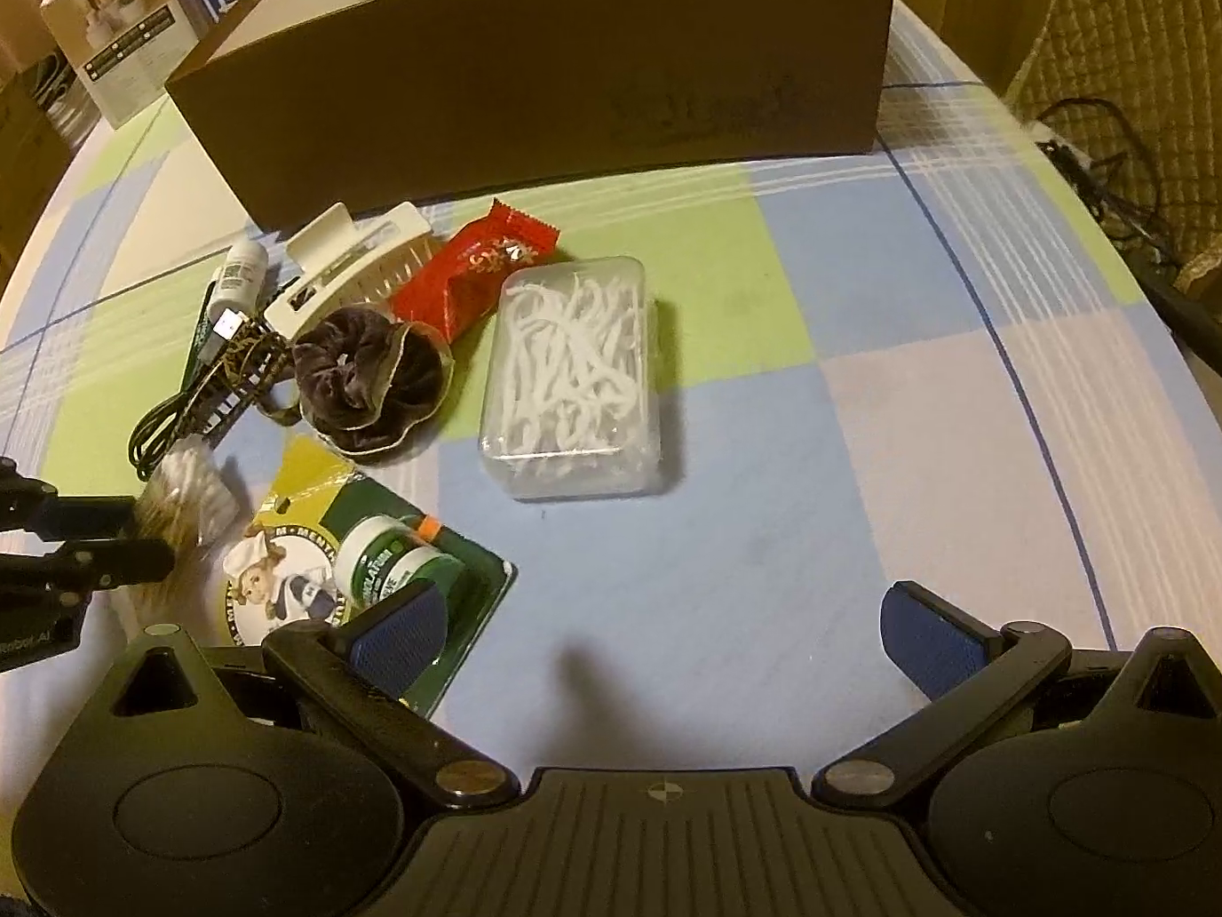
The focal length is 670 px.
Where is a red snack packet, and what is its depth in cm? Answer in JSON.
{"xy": [456, 287], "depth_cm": 26.0}
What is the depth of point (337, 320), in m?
0.242
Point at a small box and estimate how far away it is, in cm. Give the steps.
Position in the image: (569, 424)
Endpoints: (487, 384), (654, 373)
Size in the image = sqrt((654 - 487)^2 + (384 - 373)^2) = 167 px
True size: about 5.9 cm
Depth = focal length * true size / size in the image = 670 * 5.9 / 167 = 23.7 cm
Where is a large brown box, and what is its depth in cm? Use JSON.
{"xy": [644, 3], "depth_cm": 22.6}
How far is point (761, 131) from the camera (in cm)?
28.8
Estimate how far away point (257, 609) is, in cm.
21.7
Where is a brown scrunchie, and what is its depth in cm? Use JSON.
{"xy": [372, 376], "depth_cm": 22.8}
